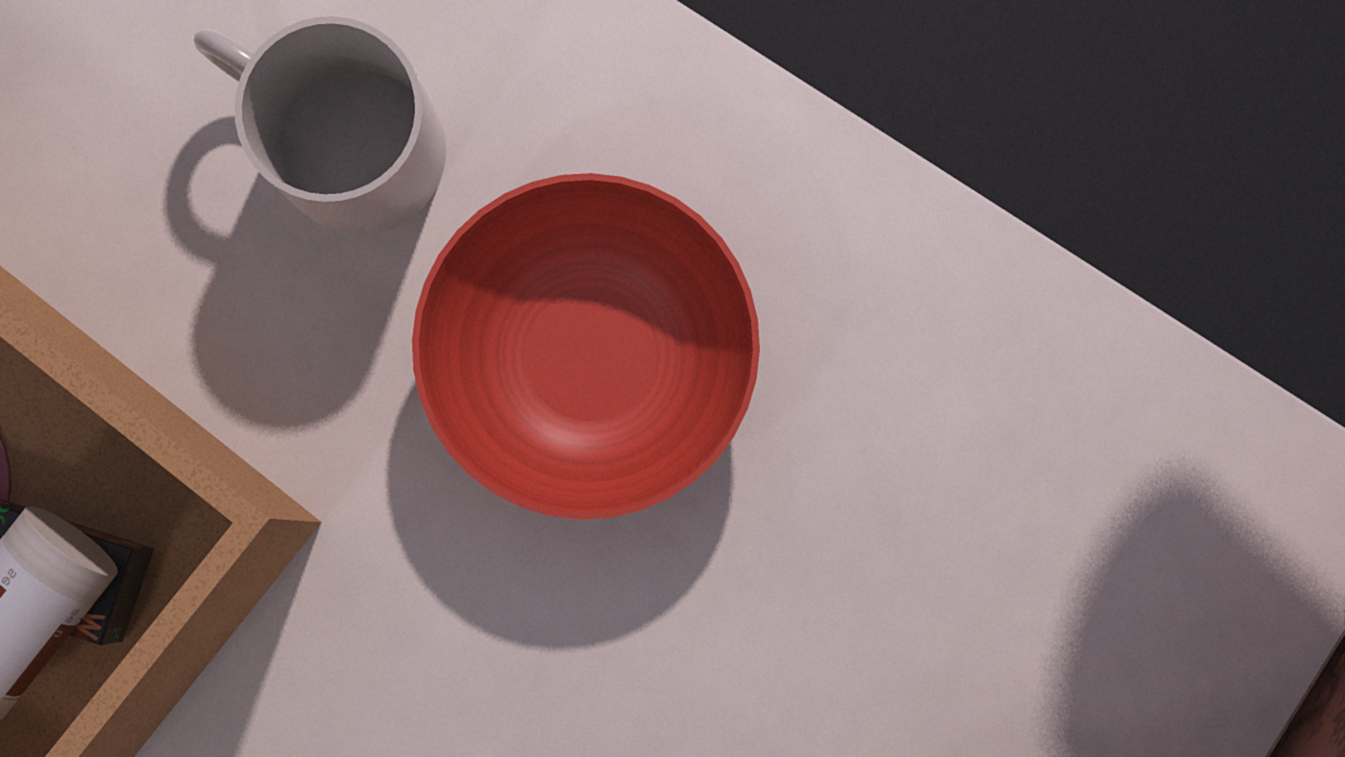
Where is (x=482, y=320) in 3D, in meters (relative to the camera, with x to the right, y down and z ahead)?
(-0.085, -0.026, 0.920)

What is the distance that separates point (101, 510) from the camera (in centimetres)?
92.4

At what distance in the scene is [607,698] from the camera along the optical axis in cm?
91.9

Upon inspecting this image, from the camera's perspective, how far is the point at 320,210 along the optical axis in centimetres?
87.5

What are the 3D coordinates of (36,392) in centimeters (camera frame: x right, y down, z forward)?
(-28.8, 0.6, 92.8)

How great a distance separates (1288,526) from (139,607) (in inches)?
20.47

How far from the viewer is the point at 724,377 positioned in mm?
905

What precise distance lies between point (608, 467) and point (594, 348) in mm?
56

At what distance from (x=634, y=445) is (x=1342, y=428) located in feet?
1.057

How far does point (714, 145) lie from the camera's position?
3.084ft

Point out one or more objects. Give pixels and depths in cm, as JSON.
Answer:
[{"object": "bowl", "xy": [585, 346], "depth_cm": 92.8}]

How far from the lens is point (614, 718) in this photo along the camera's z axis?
3.014 feet

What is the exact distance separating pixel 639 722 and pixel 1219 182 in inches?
44.44

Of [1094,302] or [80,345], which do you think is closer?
[80,345]

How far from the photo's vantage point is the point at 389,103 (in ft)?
3.076

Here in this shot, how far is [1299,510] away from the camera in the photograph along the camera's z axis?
92.6 cm
